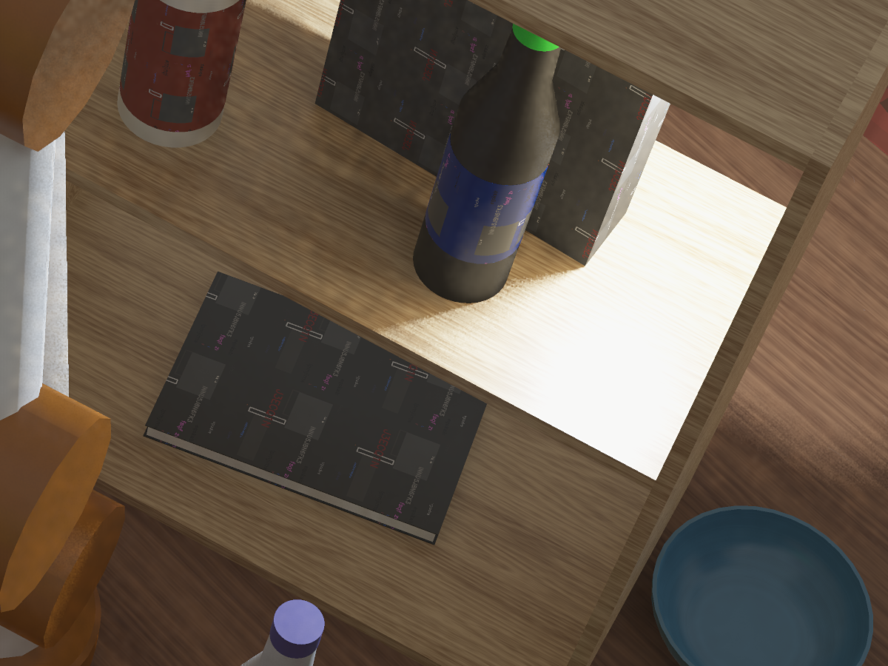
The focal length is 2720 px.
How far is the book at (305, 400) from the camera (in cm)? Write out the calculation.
Actual size ≈ 21.8 cm
Opposite edges: (179, 353), (465, 460)
Size in pixels = sqrt((465 - 179)^2 + (460 - 353)^2) = 305 px
Distance from the camera = focal length * actual size / size in pixels = 2720 * 21.8 / 305 = 194.4 cm
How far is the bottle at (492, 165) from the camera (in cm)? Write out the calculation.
Actual size ≈ 5.9 cm
Opposite edges: (445, 149), (541, 183)
Size in pixels = sqrt((541 - 445)^2 + (183 - 149)^2) = 102 px
Distance from the camera = focal length * actual size / size in pixels = 2720 * 5.9 / 102 = 157.3 cm
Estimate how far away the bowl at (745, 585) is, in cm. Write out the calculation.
Actual size ≈ 15.3 cm
Opposite edges: (652, 585), (864, 585)
Size in pixels = 864 - 652 = 212 px
Distance from the camera = focal length * actual size / size in pixels = 2720 * 15.3 / 212 = 196.3 cm
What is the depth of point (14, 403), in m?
1.22
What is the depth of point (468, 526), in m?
1.92
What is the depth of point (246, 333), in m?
1.97
